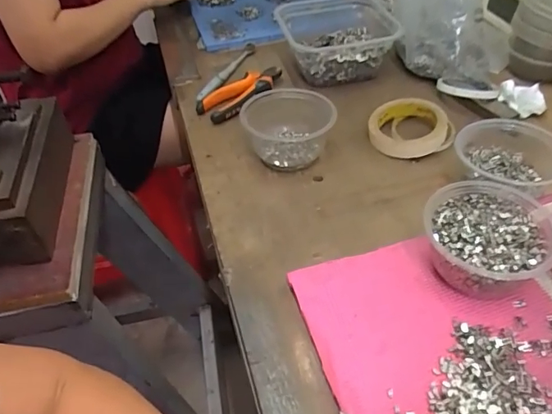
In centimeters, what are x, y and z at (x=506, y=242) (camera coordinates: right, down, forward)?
(20.4, 3.1, 41.7)

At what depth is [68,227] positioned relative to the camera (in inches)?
23.92

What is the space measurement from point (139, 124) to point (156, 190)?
0.181 metres

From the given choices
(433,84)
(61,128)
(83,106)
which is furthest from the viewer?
(83,106)

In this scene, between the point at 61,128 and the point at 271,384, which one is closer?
the point at 271,384

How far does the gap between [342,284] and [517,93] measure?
39.6 centimetres

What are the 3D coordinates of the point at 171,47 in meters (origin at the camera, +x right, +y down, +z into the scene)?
(-0.184, -0.281, 0.840)

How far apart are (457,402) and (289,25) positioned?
0.631 m

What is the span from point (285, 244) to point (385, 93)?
0.323 m

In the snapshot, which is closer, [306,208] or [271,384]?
[271,384]

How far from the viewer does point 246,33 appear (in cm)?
84.2

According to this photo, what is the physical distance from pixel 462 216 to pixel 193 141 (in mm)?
364

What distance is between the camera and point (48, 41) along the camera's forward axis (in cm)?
77.1

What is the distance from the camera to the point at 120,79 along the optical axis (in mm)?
1071

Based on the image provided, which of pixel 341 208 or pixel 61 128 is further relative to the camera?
pixel 61 128

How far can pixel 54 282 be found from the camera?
1.793 ft

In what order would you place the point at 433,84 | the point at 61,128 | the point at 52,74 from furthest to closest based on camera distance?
1. the point at 52,74
2. the point at 433,84
3. the point at 61,128

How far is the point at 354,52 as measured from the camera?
2.268ft

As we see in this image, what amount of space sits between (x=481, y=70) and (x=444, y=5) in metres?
0.117

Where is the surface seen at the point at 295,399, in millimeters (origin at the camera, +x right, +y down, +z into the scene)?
(16, 157, 399)

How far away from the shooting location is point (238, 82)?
70.8 cm

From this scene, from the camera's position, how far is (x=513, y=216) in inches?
17.27

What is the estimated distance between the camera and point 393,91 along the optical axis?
2.329ft
